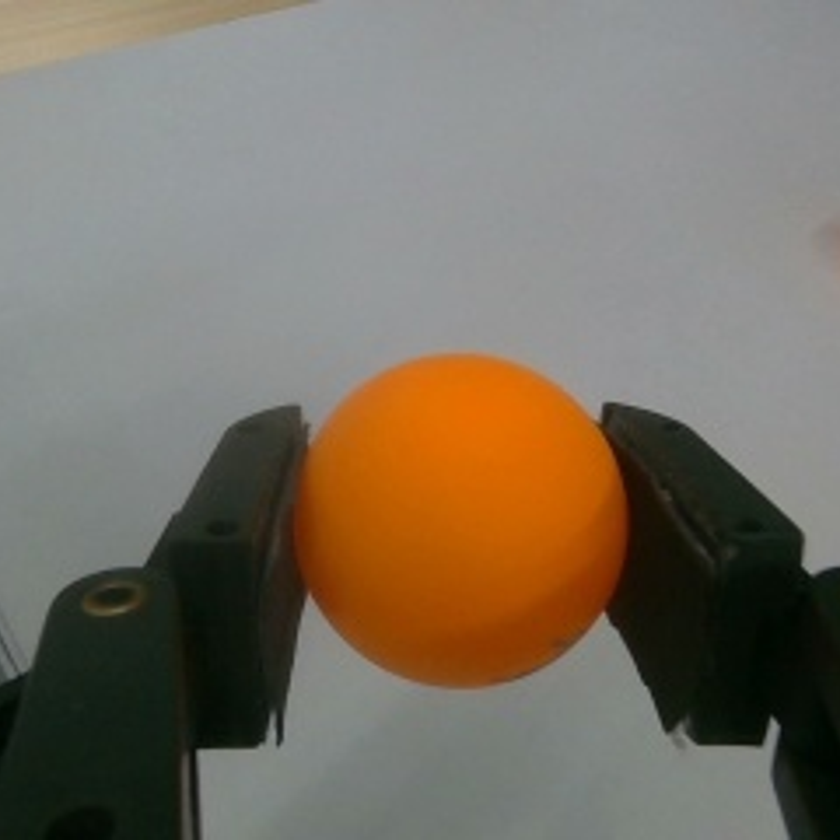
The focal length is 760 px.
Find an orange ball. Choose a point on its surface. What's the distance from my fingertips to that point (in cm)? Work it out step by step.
Where the fingertips would meet: at (443, 470), depth ≈ 11.4 cm
Orange ball: at (463, 491), depth ≈ 6.7 cm
Forward = object depth - fingertip depth = 6.7 - 11.4 = -4.7 cm
Right of the fingertips ≈ -0.2 cm
Down from the fingertips ≈ -0.1 cm
Straight-line distance = √(forward² + right² + down²) = √((-4.7)² + (-0.2)² + (-0.1)²) = 4.7 cm
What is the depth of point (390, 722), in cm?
19.6
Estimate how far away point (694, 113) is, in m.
0.38
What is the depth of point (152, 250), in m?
0.27
